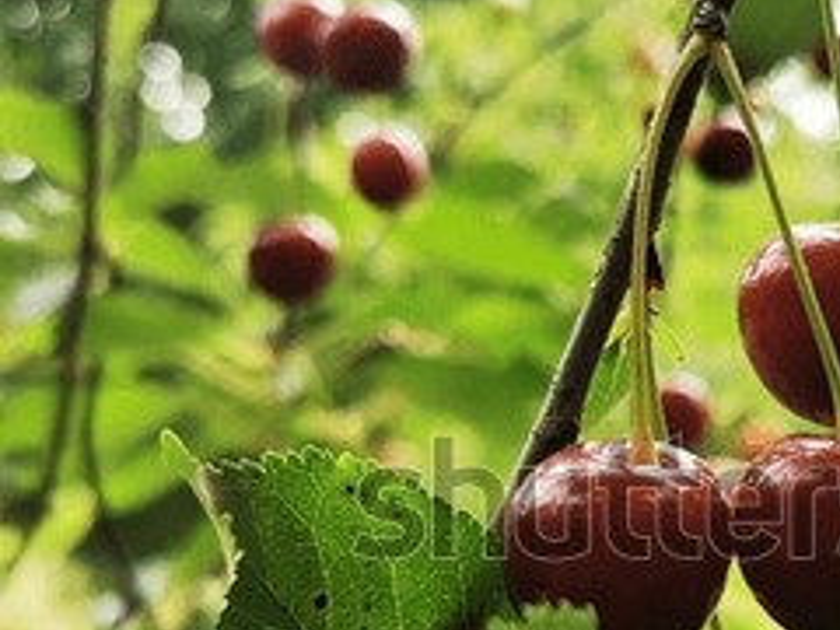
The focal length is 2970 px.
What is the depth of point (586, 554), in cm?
24.6
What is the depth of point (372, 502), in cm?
24.0
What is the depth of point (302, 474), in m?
0.24
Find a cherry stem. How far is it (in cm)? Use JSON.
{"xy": [642, 267], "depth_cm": 24.6}
